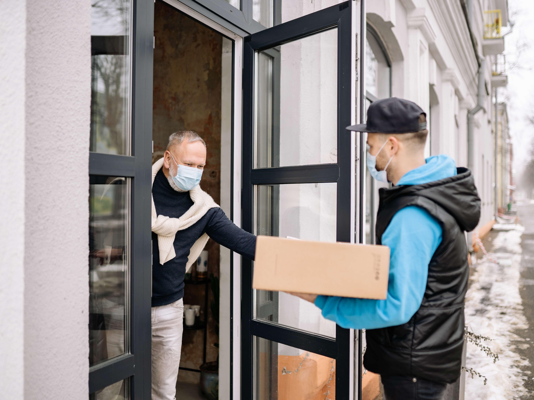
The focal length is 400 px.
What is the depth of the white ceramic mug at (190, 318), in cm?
385.0
